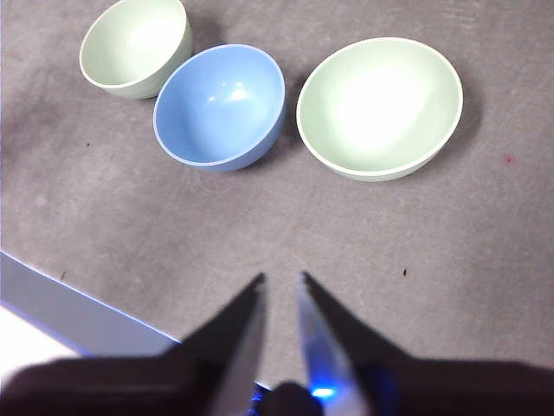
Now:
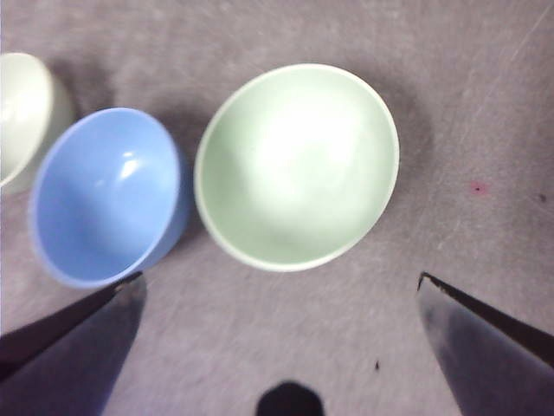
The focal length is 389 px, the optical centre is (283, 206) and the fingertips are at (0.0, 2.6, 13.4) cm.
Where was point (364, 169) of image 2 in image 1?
[426, 128]
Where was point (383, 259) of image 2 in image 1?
[424, 198]
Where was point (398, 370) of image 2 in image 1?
[421, 277]
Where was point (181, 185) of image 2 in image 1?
[282, 110]
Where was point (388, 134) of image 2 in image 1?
[453, 101]
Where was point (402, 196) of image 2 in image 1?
[449, 156]
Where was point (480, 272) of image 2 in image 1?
[500, 218]
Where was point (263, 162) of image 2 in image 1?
[343, 111]
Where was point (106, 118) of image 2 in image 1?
[230, 50]
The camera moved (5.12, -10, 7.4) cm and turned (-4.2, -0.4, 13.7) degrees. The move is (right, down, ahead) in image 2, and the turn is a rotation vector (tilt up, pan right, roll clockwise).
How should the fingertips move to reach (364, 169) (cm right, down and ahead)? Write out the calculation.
In image 1: (426, 128)
Lens distortion: small
Corrected for the turn = (426, 128) rotated by (4.2, 0.4, -13.7) degrees = (406, 65)
Shift in y = 65 − 169 = -104 px
Pixels from centre = 65 − 206 = -141 px
Depth = (focal length × move down − pixels from centre × move ahead) ÷ shift = (389 × (-10) − (-141) × 7.4) ÷ (-104) = (-3890 − (-1043.4)) ÷ (-104) = -2846.6 ÷ (-104) = 27.4 cm
Right of the camera = (x − centre x) × depth ÷ focal length = (364 − 283) × 27.4 ÷ 389 = 5.7 cm
Down from the camera = (y − centre y) × depth ÷ focal length = (169 − 206) × 27.4 ÷ 389 = -2.6 cm
Offset = (right, down, depth) − fingertips = (5.7, -2.6, 27.4) − (0.0, 2.6, 13.4) = (5.7, -5.2, 14.0) cm
Is that point where the fingertips would close? no
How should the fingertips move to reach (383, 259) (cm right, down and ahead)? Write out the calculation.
In image 1: (424, 198)
Lens distortion: small
Corrected for the turn = (424, 198) rotated by (4.2, 0.4, -13.7) degrees = (419, 136)
Shift in y = 136 − 259 = -123 px
Pixels from centre = 136 − 206 = -70 px
Depth = (focal length × move down − pixels from centre × move ahead) ÷ shift = (389 × (-10) − (-70) × 7.4) ÷ (-123) = (-3890 − (-518)) ÷ (-123) = -3372 ÷ (-123) = 27.4 cm
Right of the camera = (x − centre x) × depth ÷ focal length = (383 − 283) × 27.4 ÷ 389 = 7.0 cm
Down from the camera = (y − centre y) × depth ÷ focal length = (259 − 206) × 27.4 ÷ 389 = 3.7 cm
Offset = (right, down, depth) − fingertips = (7.0, 3.7, 27.4) − (0.0, 2.6, 13.4) = (7.0, 1.1, 14.0) cm
Is that point where the fingertips would close? no
